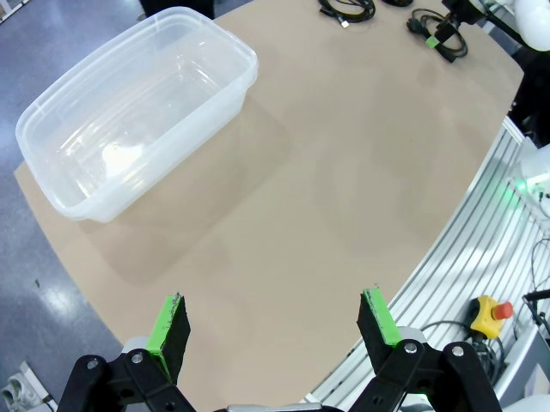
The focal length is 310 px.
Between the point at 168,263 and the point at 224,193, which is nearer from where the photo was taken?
the point at 168,263

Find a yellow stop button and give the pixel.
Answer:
[489,313]

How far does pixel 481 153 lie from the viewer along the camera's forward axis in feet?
1.779

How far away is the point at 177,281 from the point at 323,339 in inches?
8.64

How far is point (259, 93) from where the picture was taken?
0.509m

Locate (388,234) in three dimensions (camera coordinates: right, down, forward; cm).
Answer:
(17.9, 3.7, 46.5)

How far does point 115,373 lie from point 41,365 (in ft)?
5.164

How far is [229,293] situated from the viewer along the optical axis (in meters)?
0.413

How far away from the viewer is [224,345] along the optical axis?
1.283 feet

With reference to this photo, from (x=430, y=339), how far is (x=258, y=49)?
68.7cm

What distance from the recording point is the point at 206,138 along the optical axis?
0.462 m

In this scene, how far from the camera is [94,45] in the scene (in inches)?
61.69

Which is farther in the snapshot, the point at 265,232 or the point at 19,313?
the point at 19,313

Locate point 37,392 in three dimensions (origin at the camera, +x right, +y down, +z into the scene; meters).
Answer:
(-1.117, 0.855, 0.962)

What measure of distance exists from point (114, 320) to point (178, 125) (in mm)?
280

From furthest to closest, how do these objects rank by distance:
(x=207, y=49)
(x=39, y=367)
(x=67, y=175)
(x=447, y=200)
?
(x=39, y=367), (x=447, y=200), (x=207, y=49), (x=67, y=175)

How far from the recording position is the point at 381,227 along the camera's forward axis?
0.466 m

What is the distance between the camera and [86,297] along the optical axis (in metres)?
0.382
